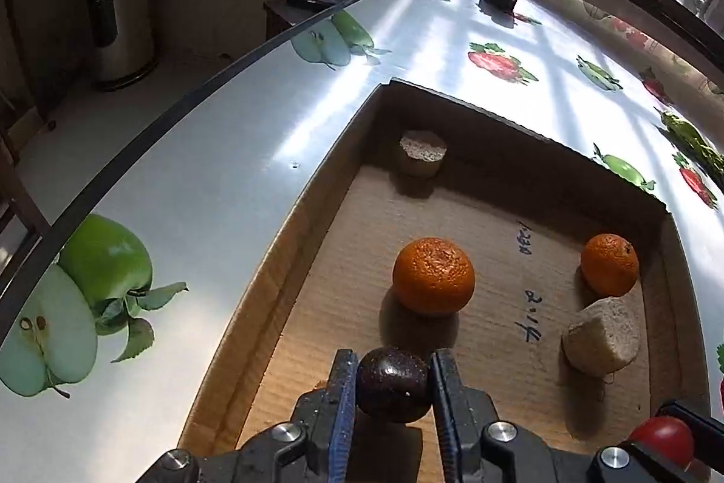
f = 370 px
What width must the gripper clear to close on the orange located at (432,271)? (Unit: cm) Round it. Format: JSON
Answer: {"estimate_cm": 3}
I need the actual distance from the orange located at (432,271) to the red tomato located at (664,435), not the on-screen one. (Unit: cm) Round it. Format: JSON
Answer: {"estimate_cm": 11}
What depth does the camera see the orange located at (432,271) at? (Unit: cm) Round it. Format: JSON
Answer: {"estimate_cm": 14}
